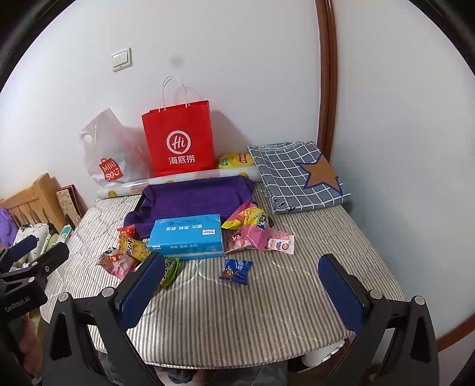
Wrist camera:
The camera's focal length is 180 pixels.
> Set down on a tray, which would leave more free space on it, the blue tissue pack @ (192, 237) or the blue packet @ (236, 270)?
the blue packet
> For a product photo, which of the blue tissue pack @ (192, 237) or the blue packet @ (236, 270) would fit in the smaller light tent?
the blue packet
